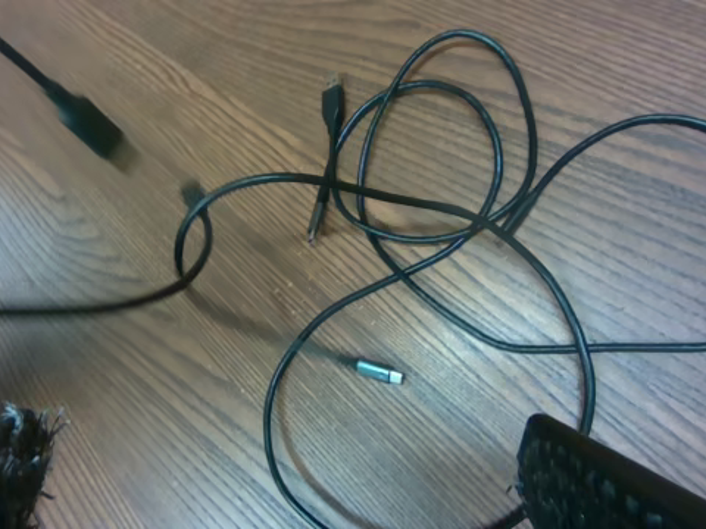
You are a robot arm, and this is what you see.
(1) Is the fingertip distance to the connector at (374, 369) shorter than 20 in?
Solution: yes
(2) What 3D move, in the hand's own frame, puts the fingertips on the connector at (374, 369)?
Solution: right 2.0 in / down 4.4 in / forward 6.7 in
